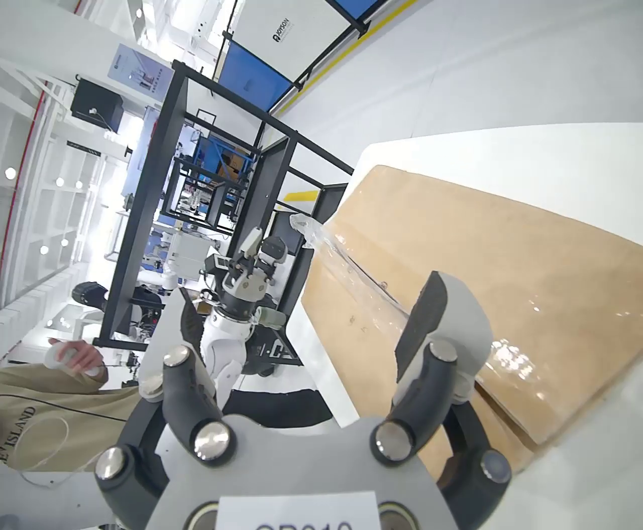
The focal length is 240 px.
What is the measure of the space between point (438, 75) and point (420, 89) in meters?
0.12

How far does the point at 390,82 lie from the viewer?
1.65m

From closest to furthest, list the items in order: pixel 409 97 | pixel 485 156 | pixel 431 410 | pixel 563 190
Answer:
pixel 431 410 → pixel 563 190 → pixel 485 156 → pixel 409 97

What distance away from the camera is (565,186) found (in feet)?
0.90

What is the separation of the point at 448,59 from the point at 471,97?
408mm

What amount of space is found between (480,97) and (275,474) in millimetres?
1543

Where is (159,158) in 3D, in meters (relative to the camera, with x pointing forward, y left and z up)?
(0.641, 0.415, 0.303)

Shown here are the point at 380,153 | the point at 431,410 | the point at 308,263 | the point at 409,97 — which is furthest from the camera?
the point at 409,97

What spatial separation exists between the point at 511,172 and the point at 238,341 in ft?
1.71

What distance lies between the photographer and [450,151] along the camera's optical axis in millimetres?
429

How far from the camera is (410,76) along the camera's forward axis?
4.891ft

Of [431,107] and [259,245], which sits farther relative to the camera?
[431,107]

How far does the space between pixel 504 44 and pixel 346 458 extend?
1717 mm

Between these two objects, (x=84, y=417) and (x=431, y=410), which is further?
(x=84, y=417)

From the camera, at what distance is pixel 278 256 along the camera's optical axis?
0.44 m

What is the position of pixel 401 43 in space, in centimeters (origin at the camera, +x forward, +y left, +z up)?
(165.4, -67.0, 168.8)

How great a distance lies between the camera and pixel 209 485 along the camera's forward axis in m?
0.06

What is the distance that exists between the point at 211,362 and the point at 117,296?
45.1 cm

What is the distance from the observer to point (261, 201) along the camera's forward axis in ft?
2.93

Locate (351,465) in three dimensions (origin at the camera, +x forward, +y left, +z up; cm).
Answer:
(6.1, -1.0, -5.0)

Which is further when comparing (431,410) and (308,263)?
(308,263)

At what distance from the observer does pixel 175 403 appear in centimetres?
6.7

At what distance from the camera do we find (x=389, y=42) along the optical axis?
178.7cm
